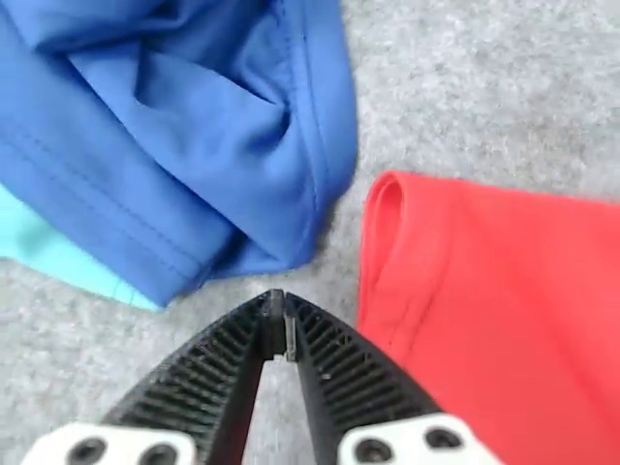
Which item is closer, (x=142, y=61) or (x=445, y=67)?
(x=142, y=61)

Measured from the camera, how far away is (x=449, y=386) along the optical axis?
0.142 m

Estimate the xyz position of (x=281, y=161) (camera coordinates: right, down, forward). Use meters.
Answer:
(-0.006, -0.021, 0.138)

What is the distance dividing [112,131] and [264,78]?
0.052 meters

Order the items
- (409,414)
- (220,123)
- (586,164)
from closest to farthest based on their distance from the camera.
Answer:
1. (409,414)
2. (220,123)
3. (586,164)

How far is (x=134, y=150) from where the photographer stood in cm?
13.3

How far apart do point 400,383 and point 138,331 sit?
9.5cm

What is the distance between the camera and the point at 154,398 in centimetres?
8.6

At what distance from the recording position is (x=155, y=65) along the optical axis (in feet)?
0.464

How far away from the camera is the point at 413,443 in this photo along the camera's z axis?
0.072 m

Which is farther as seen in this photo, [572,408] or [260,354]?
[572,408]

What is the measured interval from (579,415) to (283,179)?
12.2 cm

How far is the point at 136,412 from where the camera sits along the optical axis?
82mm

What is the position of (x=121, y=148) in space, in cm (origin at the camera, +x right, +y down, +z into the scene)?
(-5.3, -2.4, 13.2)

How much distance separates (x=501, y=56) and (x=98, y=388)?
0.184 m

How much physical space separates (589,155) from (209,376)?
0.501 ft

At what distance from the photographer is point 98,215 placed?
0.421 ft

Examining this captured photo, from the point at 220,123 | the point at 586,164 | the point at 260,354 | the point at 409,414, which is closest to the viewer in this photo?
the point at 409,414

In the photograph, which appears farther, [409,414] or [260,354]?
[260,354]

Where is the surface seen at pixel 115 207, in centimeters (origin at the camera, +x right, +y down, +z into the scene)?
(-5.4, -0.6, 12.9)

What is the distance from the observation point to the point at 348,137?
0.153 metres

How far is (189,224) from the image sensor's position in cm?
13.1

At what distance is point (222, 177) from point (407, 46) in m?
0.088
